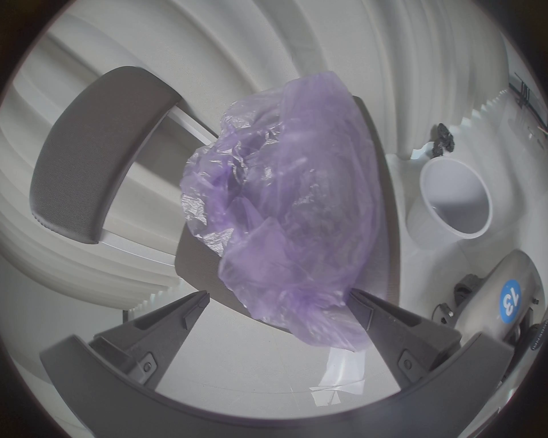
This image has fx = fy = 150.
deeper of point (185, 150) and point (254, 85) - Point (185, 150)
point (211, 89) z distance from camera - 26.5 centimetres
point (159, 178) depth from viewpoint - 34.8 centimetres
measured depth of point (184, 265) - 25.3 centimetres
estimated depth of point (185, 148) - 37.9 centimetres
